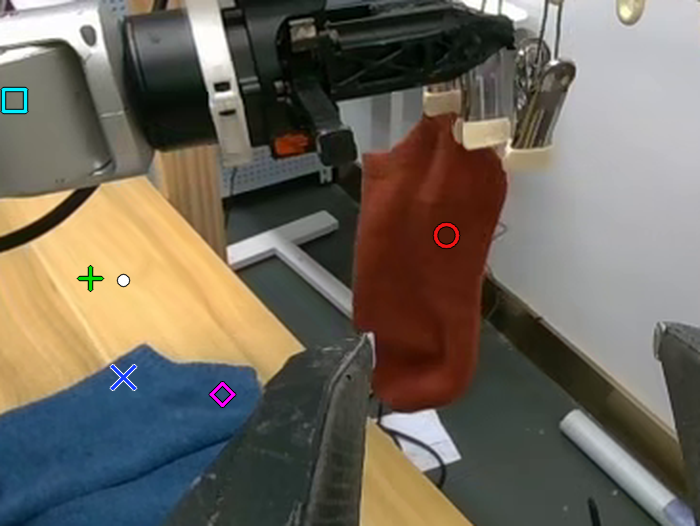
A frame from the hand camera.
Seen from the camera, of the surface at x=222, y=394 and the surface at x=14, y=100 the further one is the surface at x=222, y=394.
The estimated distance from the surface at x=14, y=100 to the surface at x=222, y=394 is 8.6 inches.
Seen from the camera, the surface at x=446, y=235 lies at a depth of 14.7 inches.
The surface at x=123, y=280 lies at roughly 21.0 inches from the camera.
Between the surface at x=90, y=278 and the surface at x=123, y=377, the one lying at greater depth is the surface at x=90, y=278.
